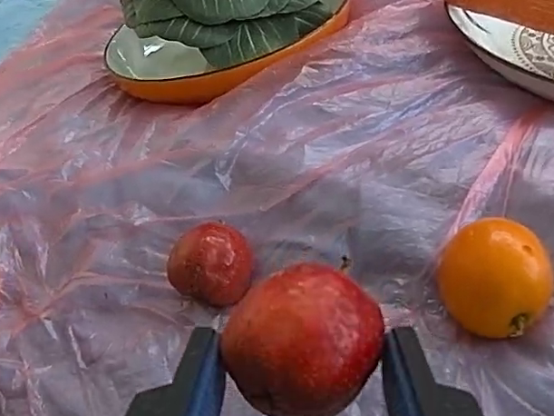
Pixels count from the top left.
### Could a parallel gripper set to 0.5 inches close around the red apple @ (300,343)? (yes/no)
No.

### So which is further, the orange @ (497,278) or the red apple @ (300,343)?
The orange.

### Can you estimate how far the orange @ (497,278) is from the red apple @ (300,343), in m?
Around 0.091 metres.

